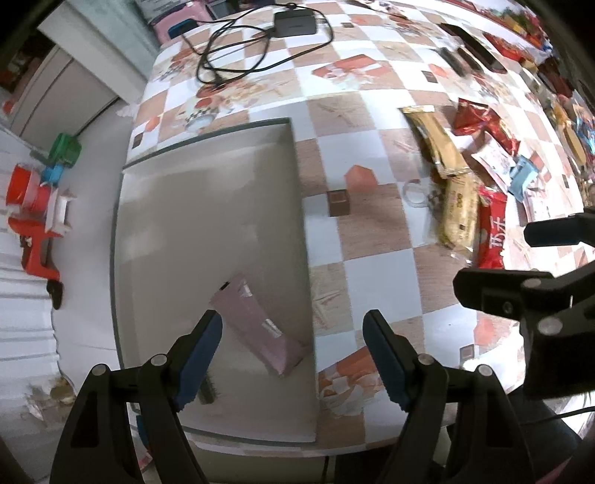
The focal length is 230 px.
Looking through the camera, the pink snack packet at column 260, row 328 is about 17.4 centimeters away.
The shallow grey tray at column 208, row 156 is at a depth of 21.8 centimeters.
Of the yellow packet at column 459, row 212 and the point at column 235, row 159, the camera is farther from the point at column 235, row 159.
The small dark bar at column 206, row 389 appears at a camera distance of 18.3 centimeters.
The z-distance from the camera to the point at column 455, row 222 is 16.6 centimeters.
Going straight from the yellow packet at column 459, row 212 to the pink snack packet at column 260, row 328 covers 20.3 centimeters.
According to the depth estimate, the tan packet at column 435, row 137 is 17.2 centimeters from the camera.
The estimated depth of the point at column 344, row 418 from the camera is 17.0 centimeters.
